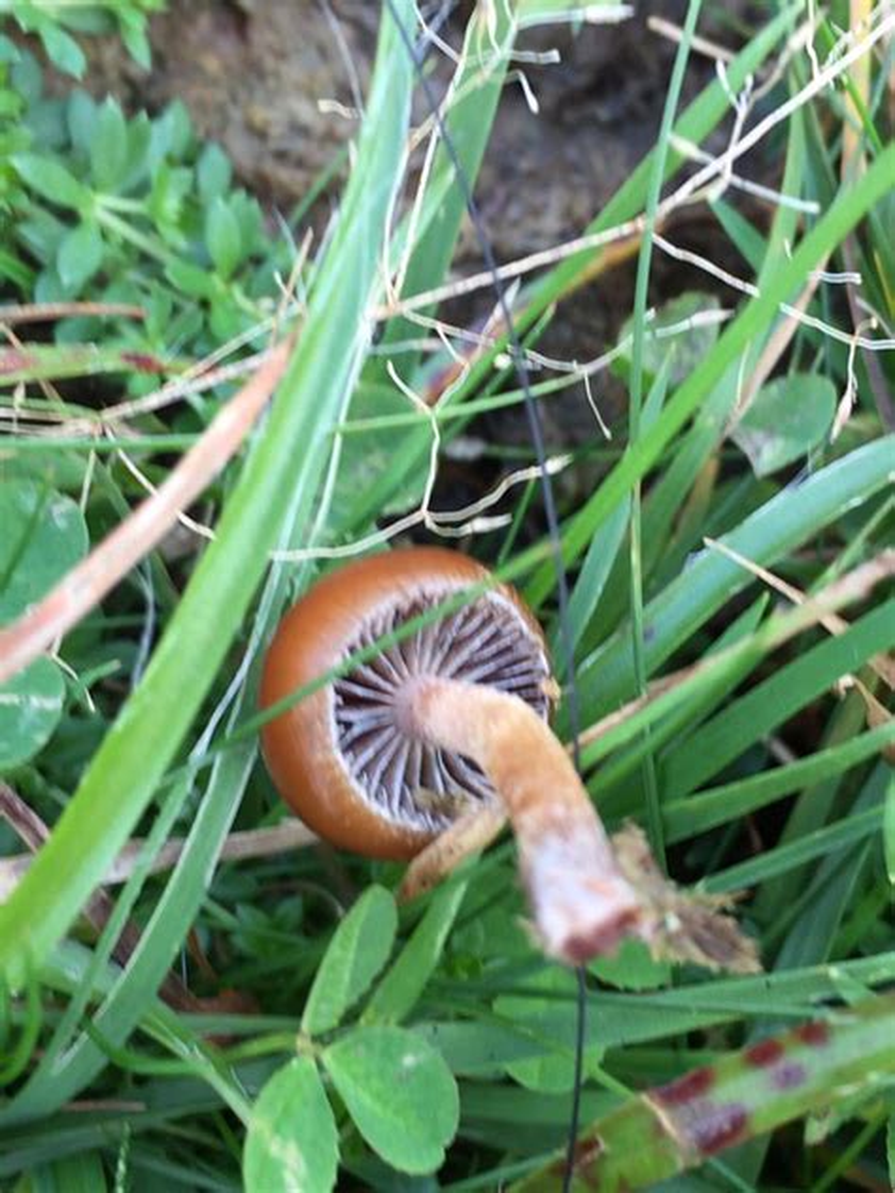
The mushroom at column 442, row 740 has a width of 0.9 inches.
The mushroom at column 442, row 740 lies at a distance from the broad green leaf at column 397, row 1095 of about 1.1 inches.
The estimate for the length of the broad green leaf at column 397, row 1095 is 0.5 inches.
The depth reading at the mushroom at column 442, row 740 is 6.5 inches.
